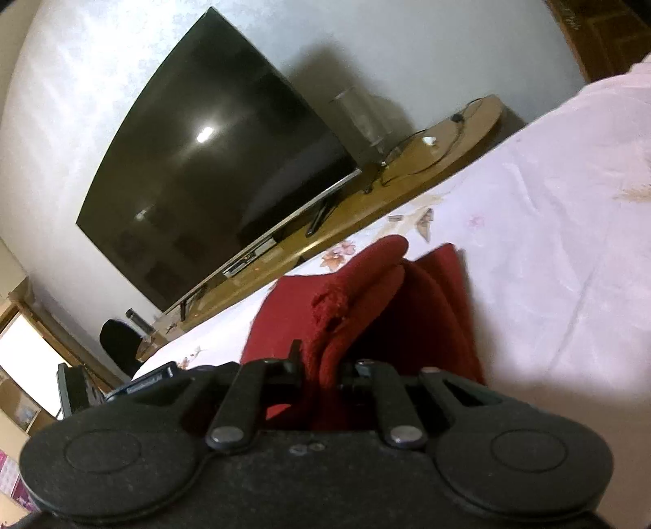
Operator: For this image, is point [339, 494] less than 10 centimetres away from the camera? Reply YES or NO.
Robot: YES.
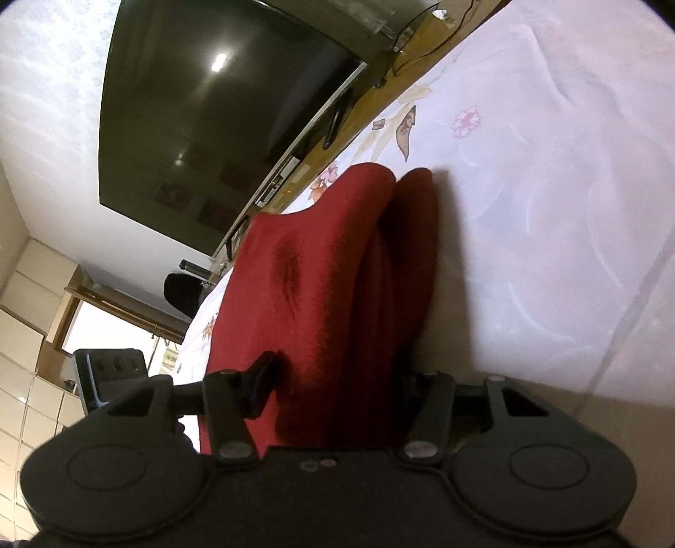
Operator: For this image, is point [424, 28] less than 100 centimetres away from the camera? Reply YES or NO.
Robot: YES.
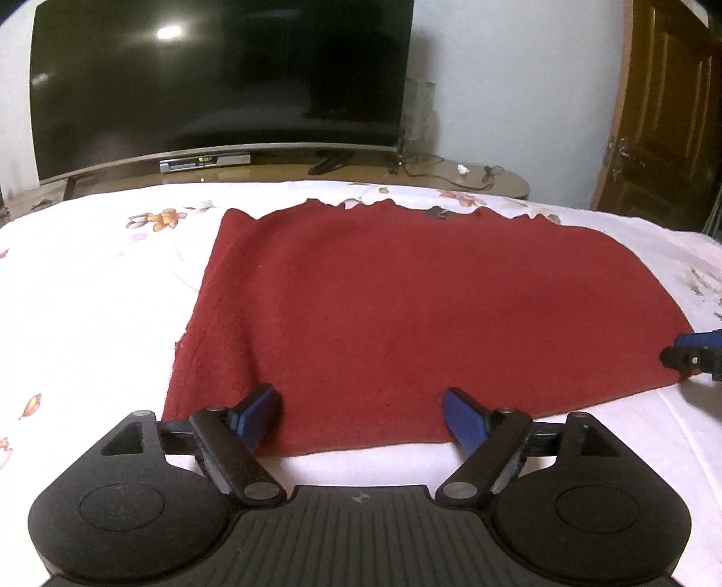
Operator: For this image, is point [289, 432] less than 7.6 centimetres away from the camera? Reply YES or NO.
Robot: NO.
